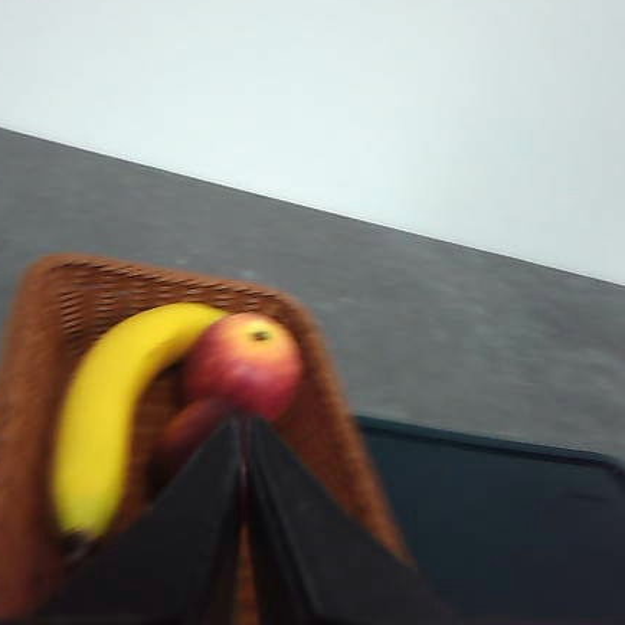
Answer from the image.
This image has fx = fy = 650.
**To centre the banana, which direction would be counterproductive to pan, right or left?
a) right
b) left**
a

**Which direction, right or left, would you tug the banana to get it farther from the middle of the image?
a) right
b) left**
b

